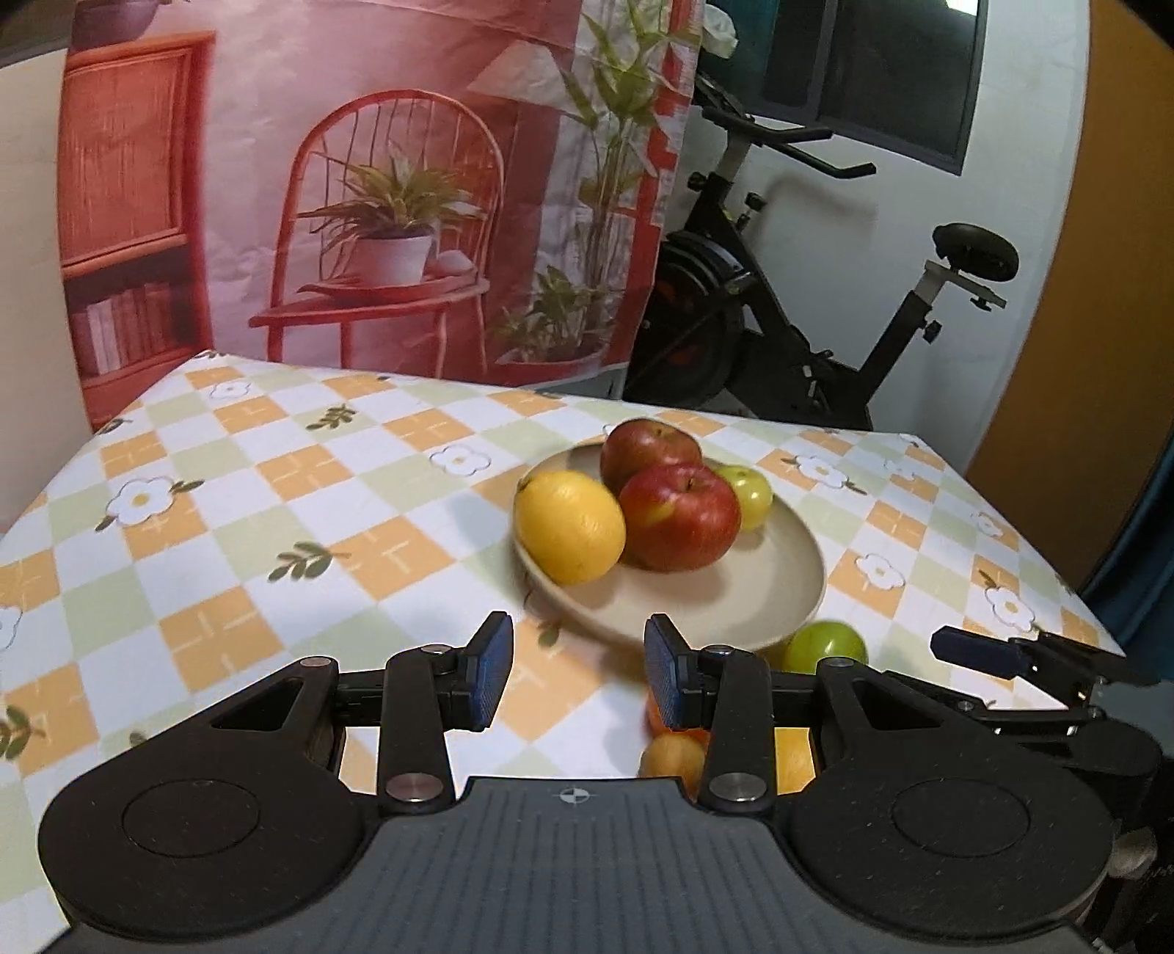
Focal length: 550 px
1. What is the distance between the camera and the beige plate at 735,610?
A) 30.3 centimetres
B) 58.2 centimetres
A
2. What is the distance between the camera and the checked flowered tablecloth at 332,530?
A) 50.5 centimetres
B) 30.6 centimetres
B
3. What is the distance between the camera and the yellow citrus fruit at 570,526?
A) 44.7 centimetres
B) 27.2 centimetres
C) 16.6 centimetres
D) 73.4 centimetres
B
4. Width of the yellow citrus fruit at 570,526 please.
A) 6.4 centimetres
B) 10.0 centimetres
A
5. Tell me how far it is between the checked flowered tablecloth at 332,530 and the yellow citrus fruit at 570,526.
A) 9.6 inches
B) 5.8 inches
B
